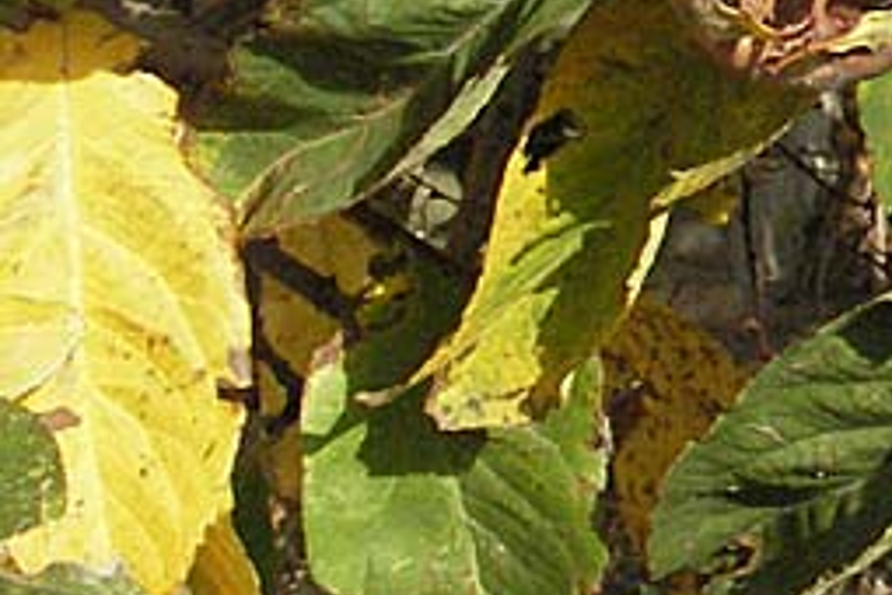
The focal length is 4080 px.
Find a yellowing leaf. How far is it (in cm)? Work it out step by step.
Pixel: (592, 201)
Edge pixels: (459, 428), (687, 43)
Span in pixels = sqrt((687 - 459)^2 + (428 - 43)^2) = 447 px
Actual span ≈ 6.6 cm
Depth = focal length * actual span / span in pixels = 4080 * 6.6 / 447 = 60.2 cm
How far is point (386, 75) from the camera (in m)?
0.61
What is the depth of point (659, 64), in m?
0.60
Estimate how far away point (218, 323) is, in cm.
61.6
